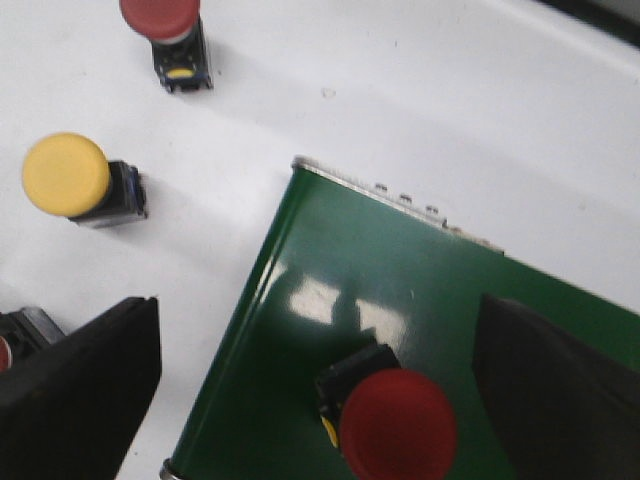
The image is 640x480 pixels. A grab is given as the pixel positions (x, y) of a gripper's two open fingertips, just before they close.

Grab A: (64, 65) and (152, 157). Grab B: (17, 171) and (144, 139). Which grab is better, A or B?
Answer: B

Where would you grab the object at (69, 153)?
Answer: [[58, 238], [117, 134]]

